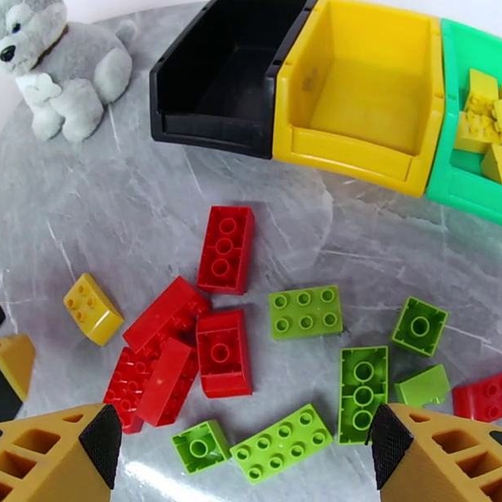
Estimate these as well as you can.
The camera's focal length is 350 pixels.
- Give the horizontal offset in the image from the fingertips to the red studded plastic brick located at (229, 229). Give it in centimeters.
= left: 1.3
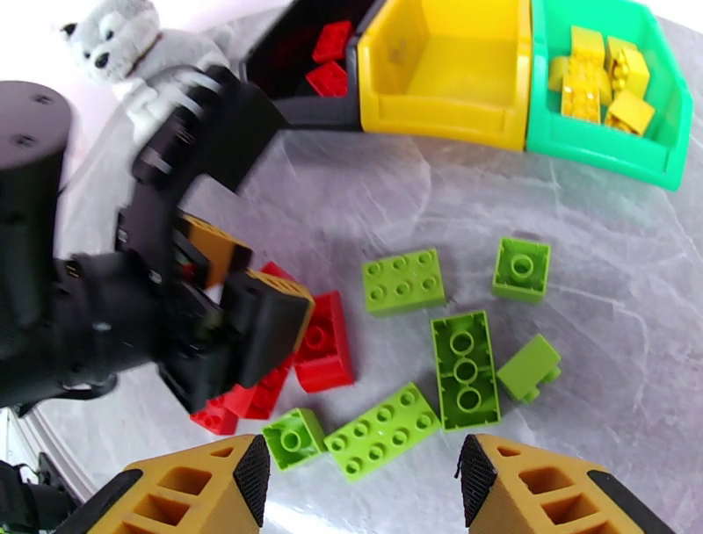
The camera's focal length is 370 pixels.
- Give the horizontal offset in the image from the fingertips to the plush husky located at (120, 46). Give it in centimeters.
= left: 24.8
